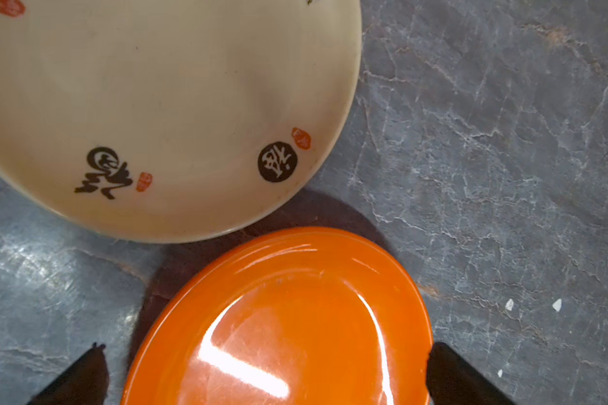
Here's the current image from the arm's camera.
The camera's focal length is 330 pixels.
<question>How far to the left or right of where the gripper is pointing is the cream plate at x=130, y=56 (inches)? A rough figure will do. Say it as you would aloud.</question>
<answer>two inches left</answer>
<question>how far is the cream plate at x=130, y=56 in front of gripper along the direction its pointing
(Unit: inches) A rough figure will do. Say it as you would aloud.</question>
<answer>three inches</answer>
